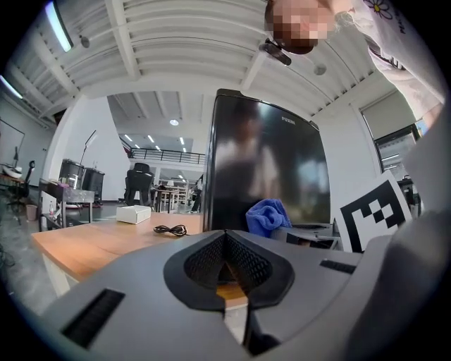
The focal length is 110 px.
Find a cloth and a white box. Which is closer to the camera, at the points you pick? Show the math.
Cloth: pixel (269, 214), depth ≈ 16.1 cm
White box: pixel (134, 214), depth ≈ 49.4 cm
Comparison: 16.1 < 49.4
Closer: cloth
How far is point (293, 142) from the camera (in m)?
0.256
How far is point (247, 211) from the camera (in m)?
0.184
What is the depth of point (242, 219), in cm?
19.3
